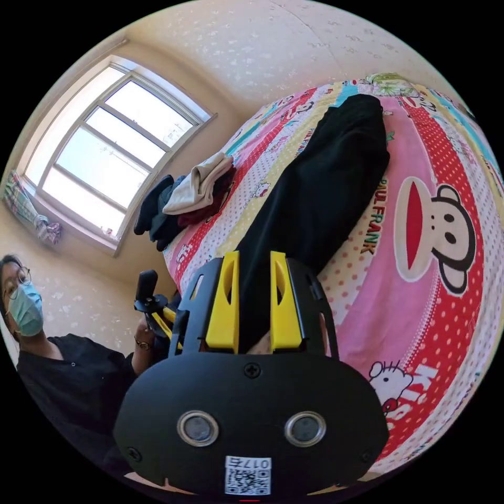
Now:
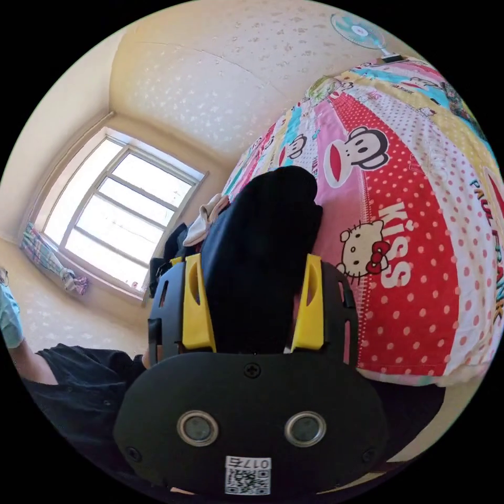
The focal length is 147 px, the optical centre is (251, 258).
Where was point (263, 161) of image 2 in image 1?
[292, 129]
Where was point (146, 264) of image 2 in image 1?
[124, 209]
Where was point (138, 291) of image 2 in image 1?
[112, 239]
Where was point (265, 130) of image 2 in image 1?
[301, 90]
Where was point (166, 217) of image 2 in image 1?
[155, 157]
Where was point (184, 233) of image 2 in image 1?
[167, 191]
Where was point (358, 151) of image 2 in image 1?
[445, 235]
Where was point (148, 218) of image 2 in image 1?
[135, 156]
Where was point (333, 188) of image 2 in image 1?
[398, 276]
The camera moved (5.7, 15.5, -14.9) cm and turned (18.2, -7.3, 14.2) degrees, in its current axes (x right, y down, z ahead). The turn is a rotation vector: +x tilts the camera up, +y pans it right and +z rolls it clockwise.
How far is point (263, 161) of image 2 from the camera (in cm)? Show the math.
Match in image 1: (292, 129)
Lens distortion: too large to triangulate
Estimated depth ≈ 75.5 cm
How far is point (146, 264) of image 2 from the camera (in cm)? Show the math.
Match in image 1: (124, 209)
Lens distortion: too large to triangulate
Estimated depth ≈ 164.6 cm
